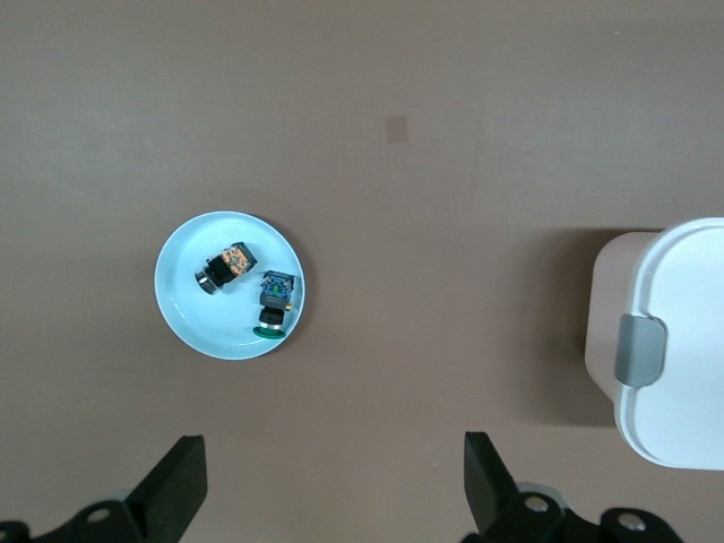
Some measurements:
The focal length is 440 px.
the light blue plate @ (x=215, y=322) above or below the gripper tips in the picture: above
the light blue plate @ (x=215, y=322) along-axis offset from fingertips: 15 in
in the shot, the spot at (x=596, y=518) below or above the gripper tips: below
